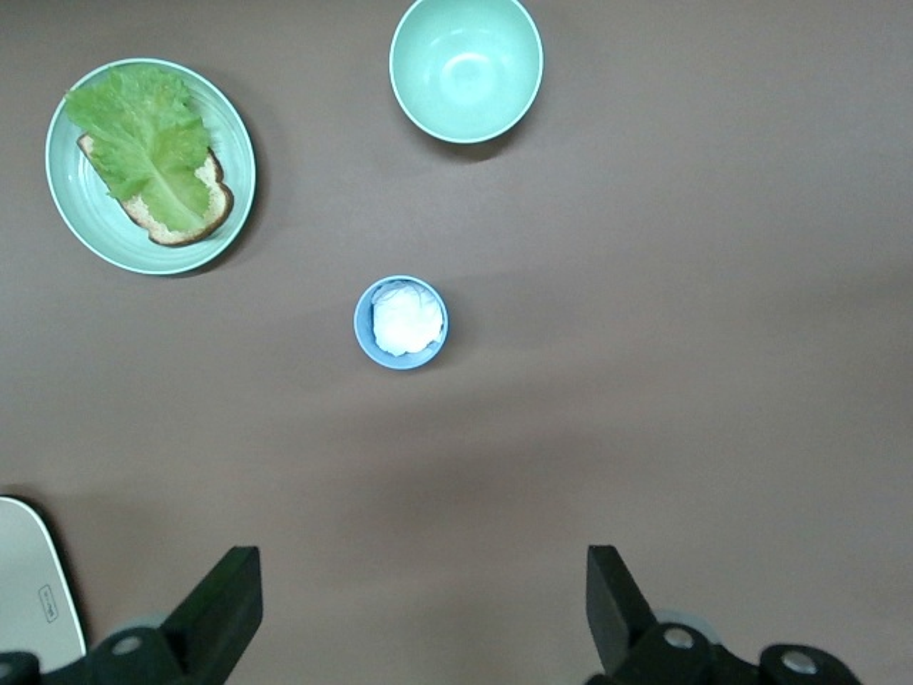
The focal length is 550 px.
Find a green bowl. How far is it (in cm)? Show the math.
Pixel: (464, 56)
Edges: (390, 72), (541, 72)
Span in the image = 541 - 390 = 151 px
Physical span ~ 13.3 cm
Distance from the camera = focal length * physical span / span in the image = 550 * 13.3 / 151 = 48.4 cm
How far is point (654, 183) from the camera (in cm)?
54.6
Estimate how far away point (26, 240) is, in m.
0.555
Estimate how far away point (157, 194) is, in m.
0.511
